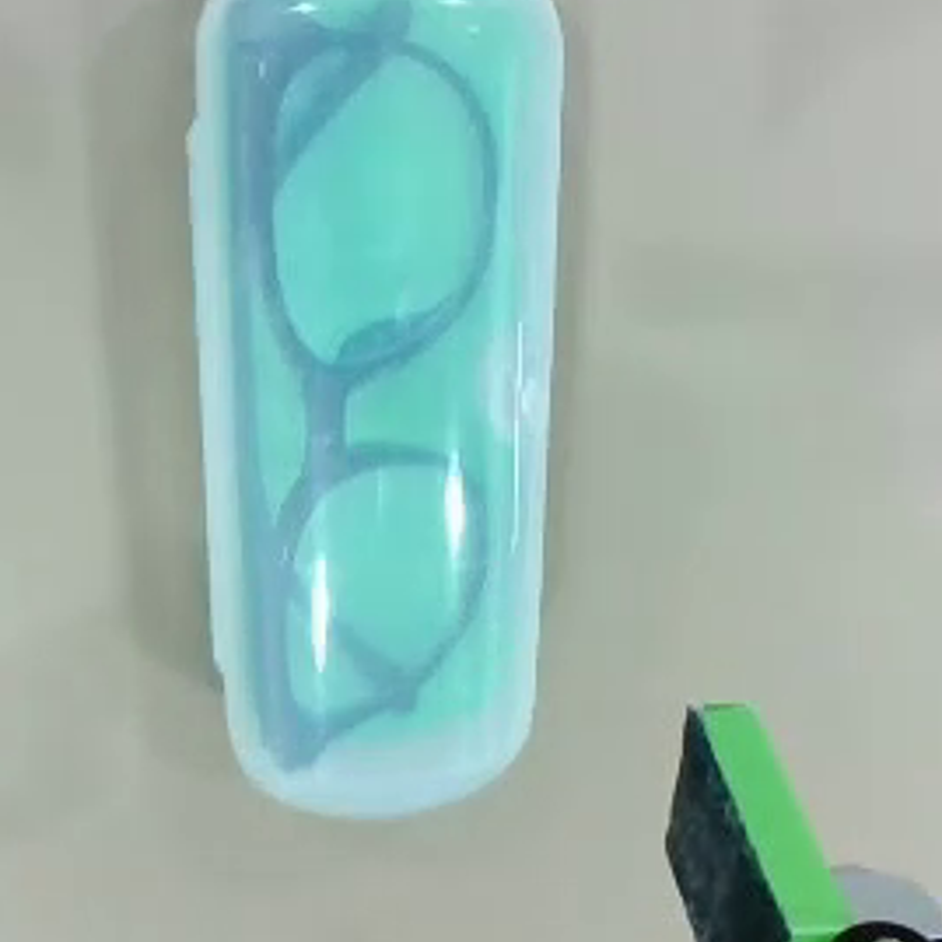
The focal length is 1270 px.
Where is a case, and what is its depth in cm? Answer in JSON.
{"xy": [369, 463], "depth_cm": 22.6}
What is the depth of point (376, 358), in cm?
22.0
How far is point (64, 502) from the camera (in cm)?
24.2
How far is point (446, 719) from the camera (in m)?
0.246
